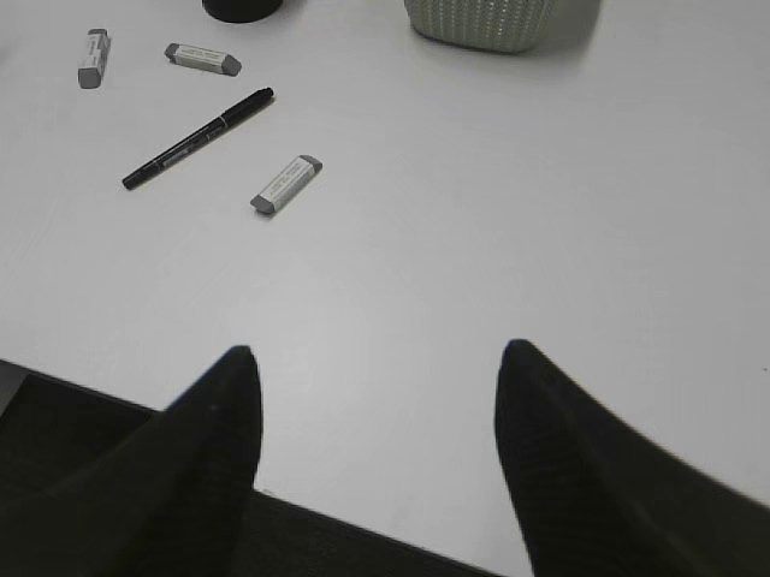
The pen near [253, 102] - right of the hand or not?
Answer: no
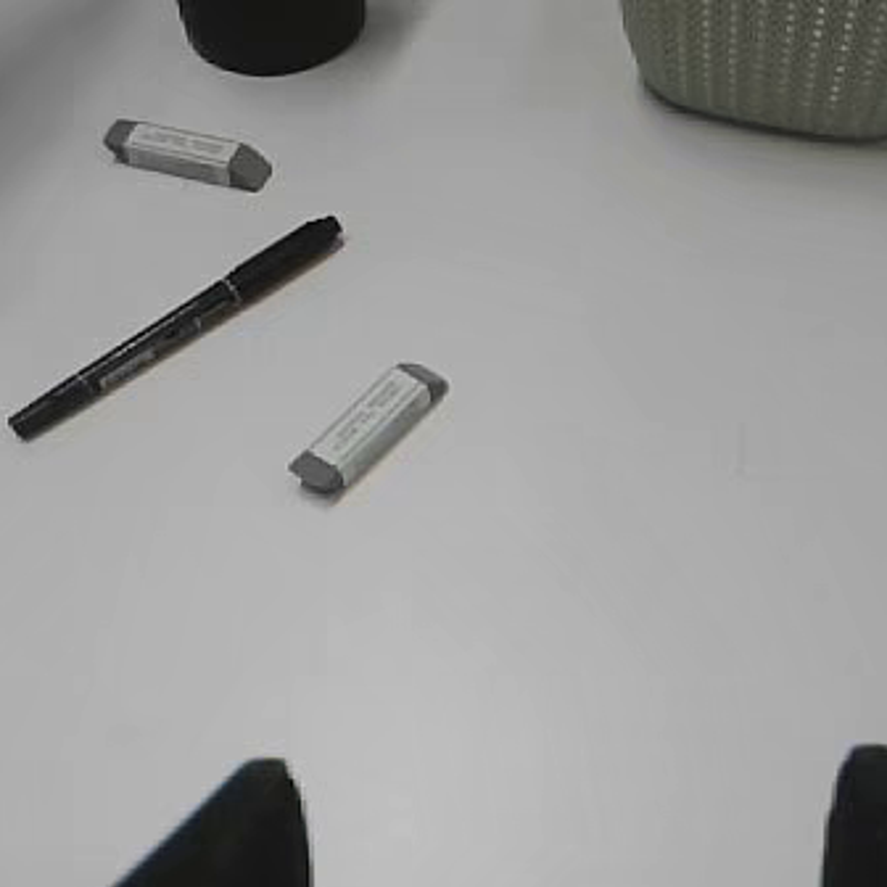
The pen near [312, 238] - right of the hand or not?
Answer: no
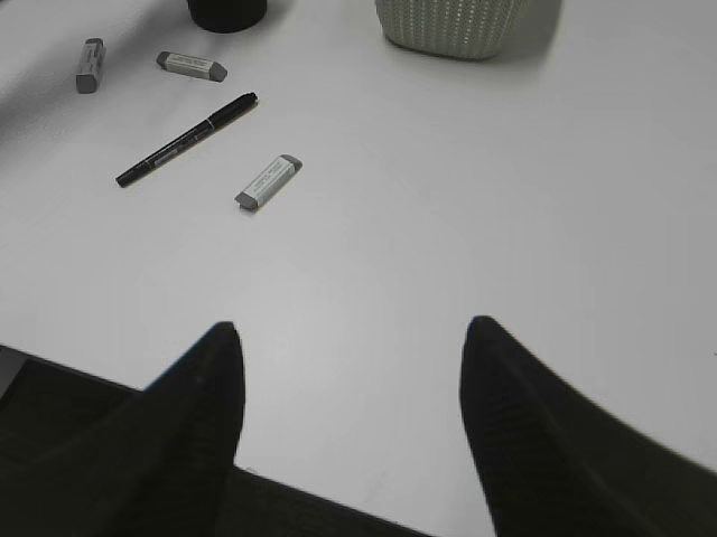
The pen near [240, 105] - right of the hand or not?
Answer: no
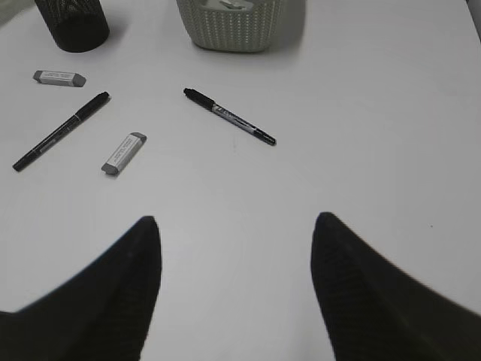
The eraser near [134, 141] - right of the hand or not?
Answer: no
